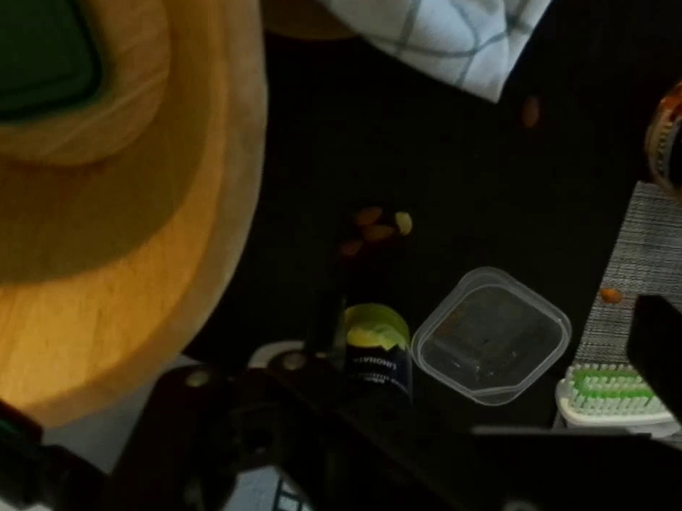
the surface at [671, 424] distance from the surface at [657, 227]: 141 millimetres
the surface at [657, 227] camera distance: 337 millimetres
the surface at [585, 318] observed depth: 370 millimetres
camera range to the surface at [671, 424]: 356 millimetres
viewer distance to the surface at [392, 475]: 80 millimetres
